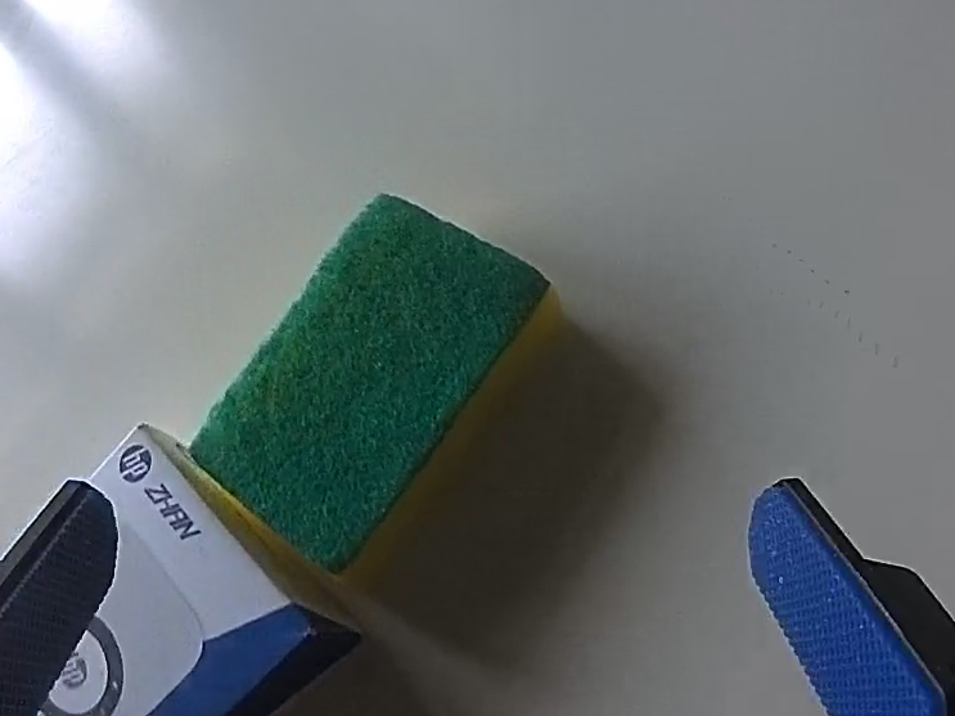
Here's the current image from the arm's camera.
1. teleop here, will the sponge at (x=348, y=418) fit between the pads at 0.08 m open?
Yes
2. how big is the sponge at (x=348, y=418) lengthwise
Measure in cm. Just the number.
9.2
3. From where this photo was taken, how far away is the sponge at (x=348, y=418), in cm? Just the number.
19.0
